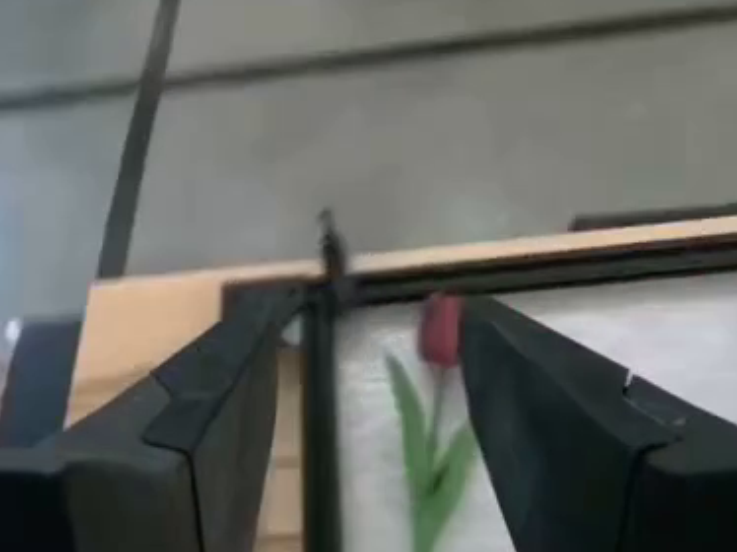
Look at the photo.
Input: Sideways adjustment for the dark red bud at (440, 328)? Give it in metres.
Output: It's 0.072 metres to the right.
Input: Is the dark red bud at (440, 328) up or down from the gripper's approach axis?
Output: Move the gripper down.
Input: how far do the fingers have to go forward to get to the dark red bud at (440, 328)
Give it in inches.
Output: That'd be 10.7 inches.
